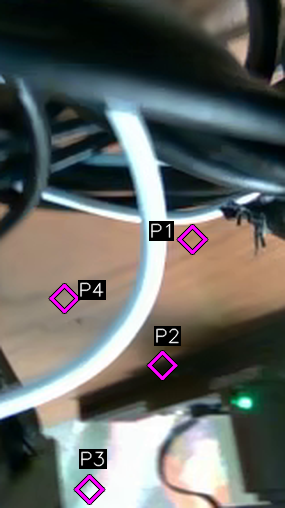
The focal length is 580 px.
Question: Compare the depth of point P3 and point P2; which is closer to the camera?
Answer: It looks like point P2 is nearer.

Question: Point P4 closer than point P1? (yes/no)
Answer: no

